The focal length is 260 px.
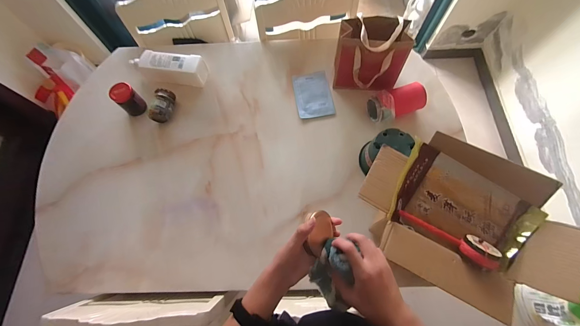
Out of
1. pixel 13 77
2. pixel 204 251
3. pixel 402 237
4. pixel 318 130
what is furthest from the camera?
pixel 13 77

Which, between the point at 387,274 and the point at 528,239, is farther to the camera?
the point at 528,239

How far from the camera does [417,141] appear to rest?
572 mm

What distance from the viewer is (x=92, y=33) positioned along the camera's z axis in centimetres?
162.1

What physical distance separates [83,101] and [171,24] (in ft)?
1.417

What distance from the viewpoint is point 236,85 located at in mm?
892

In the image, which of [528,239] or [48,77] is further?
[48,77]

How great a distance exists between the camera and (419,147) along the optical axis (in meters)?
0.566

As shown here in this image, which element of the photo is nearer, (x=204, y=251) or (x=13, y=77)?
(x=204, y=251)

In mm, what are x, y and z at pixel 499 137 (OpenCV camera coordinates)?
(1311, -162, 1621)

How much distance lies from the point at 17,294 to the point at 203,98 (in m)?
1.422

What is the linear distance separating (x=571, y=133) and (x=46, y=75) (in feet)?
9.118

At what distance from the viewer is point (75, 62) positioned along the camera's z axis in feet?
4.933

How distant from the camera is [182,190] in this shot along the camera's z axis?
771 millimetres

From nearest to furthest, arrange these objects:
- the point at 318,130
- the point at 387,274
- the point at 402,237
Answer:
the point at 387,274 → the point at 402,237 → the point at 318,130

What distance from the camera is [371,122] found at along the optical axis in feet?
2.632

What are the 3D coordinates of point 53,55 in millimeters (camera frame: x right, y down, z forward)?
(-1337, -609, 1464)

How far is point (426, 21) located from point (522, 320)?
1785 millimetres

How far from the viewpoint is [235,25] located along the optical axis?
6.572 feet

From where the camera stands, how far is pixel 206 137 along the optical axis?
832 millimetres

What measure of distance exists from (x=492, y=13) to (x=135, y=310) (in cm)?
224.1

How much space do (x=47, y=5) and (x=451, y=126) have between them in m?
2.169

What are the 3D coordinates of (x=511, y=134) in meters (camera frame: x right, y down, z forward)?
(1.327, -0.171, 1.553)
